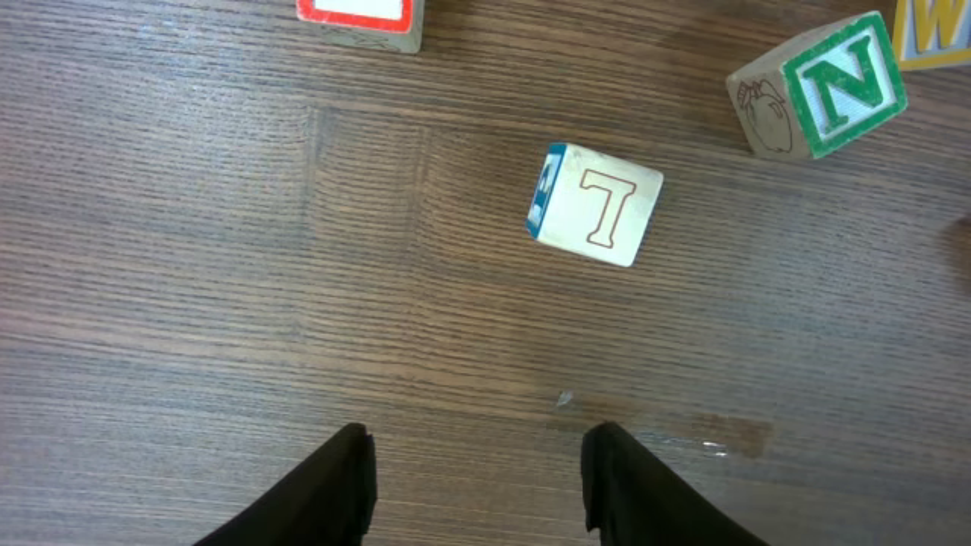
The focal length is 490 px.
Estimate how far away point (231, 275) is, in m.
0.17
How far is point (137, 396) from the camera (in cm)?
18.4
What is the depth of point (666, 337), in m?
0.19
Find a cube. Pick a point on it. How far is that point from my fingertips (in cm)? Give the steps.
Where the fingertips would meet: at (482, 448), depth ≈ 9.5 cm
Cube: at (595, 197), depth ≈ 14.3 cm
Ahead = object depth - fingertip depth = 14.3 - 9.5 = 4.8 cm
Right of the fingertips ≈ 3.2 cm
Down from the fingertips ≈ -5.6 cm
Total distance = sqrt(ahead^2 + right^2 + down^2) = sqrt(4.8^2 + 3.2^2 + (-5.6)^2) = 8.0 cm
